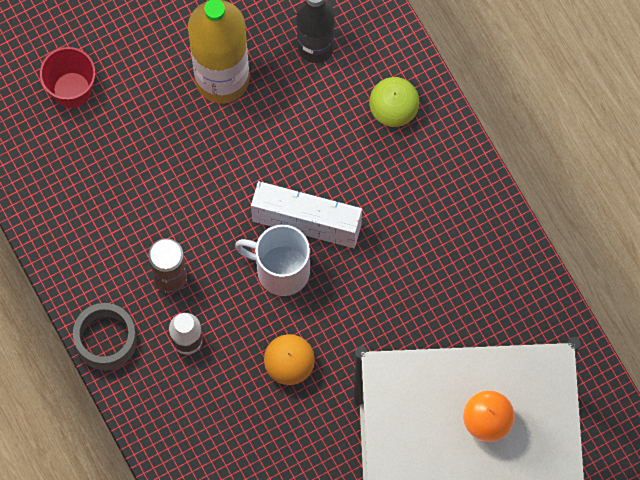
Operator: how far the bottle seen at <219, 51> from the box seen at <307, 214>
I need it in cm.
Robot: 29 cm
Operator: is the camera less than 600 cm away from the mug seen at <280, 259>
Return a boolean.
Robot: true
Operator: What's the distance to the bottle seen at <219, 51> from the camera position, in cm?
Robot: 439 cm
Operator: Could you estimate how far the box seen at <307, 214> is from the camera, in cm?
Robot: 447 cm
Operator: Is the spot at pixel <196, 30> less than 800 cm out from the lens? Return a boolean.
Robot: true
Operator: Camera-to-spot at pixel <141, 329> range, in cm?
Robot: 451 cm
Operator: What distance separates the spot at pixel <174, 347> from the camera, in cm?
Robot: 449 cm
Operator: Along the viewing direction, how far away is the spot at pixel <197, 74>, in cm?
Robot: 453 cm
